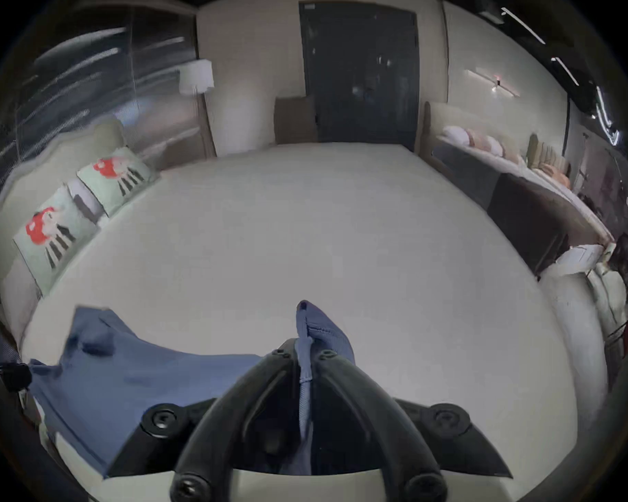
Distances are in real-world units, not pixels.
Any idea how far the point at 412,193 is from the point at 453,278?
About 29.7 cm.
In the actual world, the point at 345,108 is how far from the point at 187,228?
248.3 cm
At what distance from the camera does the point at 446,162 appear?
Its depth is about 170.8 cm.
